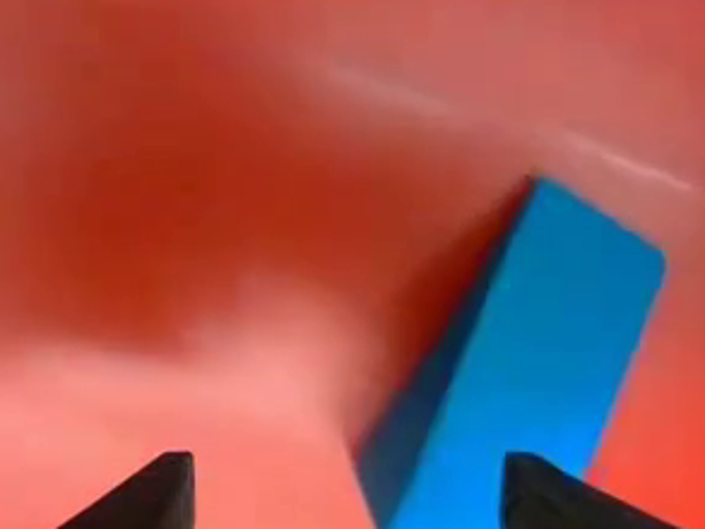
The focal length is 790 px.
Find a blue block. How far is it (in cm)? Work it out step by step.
Pixel: (516, 385)
Endpoints: (436, 342), (599, 443)
Span in pixels = √((599 − 436)² + (443 − 342)²) = 192 px
Real span ≈ 3.3 cm
Depth = focal length × real span ÷ span in pixels = 790 × 3.3 ÷ 192 = 13.6 cm
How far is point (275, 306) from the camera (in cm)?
13.8
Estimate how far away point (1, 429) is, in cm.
14.2
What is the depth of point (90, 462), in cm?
14.6
